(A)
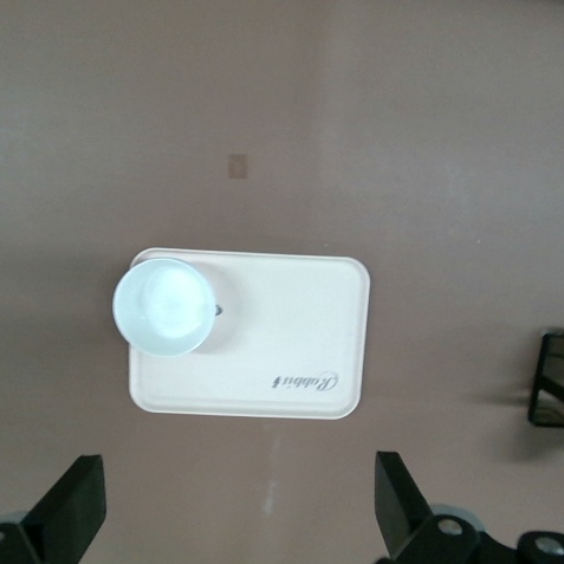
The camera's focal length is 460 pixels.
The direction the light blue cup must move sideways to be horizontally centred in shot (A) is right.
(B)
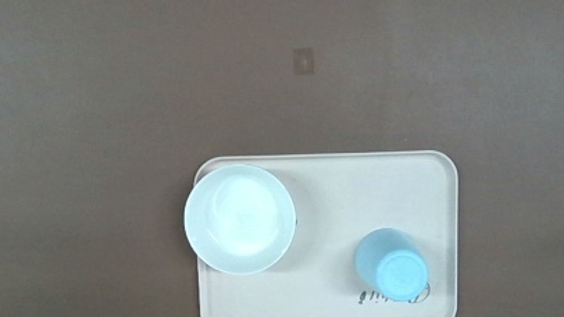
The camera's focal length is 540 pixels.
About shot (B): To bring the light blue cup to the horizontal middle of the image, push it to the left.
